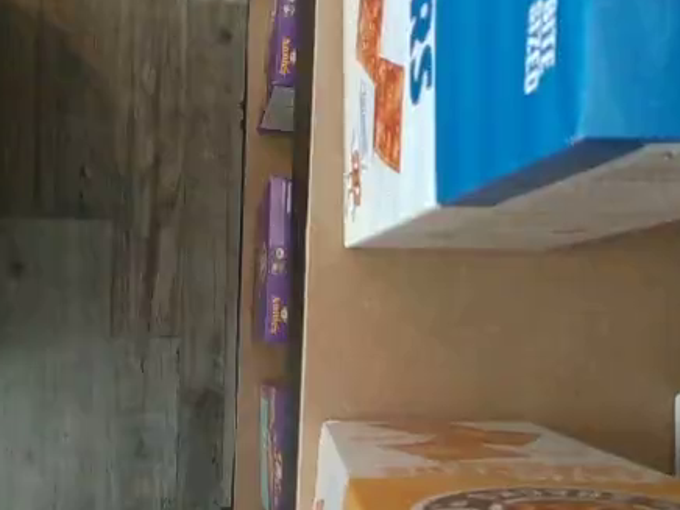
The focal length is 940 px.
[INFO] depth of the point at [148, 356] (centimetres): 103.5
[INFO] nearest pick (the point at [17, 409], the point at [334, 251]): point at [334, 251]
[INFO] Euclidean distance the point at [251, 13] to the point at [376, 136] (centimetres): 79.6
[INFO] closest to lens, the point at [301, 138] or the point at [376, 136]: point at [376, 136]
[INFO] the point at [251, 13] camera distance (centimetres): 102.3
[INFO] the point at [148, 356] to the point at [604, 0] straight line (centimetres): 95.6
